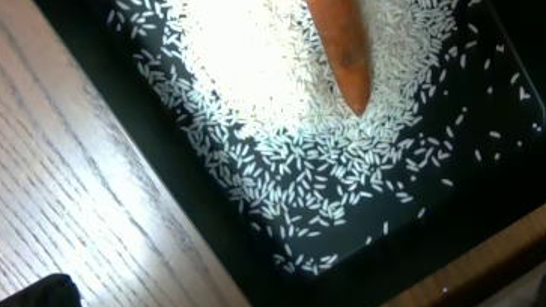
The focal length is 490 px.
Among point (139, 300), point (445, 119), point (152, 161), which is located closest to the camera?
point (152, 161)

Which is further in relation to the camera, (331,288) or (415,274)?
(331,288)

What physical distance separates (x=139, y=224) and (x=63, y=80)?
8.3 centimetres

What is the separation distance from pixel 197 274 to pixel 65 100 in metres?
0.11

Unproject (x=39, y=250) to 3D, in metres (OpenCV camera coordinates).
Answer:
(-0.122, 0.051, 0.268)

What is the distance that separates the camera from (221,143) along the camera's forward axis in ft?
0.82

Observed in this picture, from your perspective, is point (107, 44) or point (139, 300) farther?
point (139, 300)

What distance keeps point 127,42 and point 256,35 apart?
63mm

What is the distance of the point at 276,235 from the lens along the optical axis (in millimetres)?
261

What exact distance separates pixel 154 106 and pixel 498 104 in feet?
0.58

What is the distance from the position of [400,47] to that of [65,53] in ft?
0.54

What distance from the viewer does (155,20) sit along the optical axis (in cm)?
23.7

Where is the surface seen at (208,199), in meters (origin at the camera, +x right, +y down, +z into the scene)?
(-0.032, 0.023, 0.251)

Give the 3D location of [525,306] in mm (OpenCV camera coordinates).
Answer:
(143, 86, 270)

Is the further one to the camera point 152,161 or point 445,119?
point 445,119

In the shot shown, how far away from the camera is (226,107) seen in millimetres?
246

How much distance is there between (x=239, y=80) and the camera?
0.24 meters

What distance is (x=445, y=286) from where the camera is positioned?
27.2cm

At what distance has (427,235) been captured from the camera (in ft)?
0.82

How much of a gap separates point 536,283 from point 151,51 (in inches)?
9.53

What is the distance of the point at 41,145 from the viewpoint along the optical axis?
255 mm

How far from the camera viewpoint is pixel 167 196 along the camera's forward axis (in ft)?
0.85

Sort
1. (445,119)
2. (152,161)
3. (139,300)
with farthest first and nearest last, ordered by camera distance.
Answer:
(139,300)
(445,119)
(152,161)
